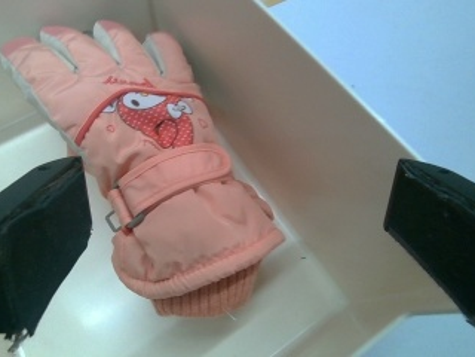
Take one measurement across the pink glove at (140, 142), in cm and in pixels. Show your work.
True span ~ 19.5 cm
Opposite edges: (80, 31), (231, 310)
Span in pixels = sqrt((231 - 80)**2 + (310 - 31)**2) = 317 px
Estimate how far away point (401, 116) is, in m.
0.292
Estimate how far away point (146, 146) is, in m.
0.167
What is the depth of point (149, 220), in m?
0.157
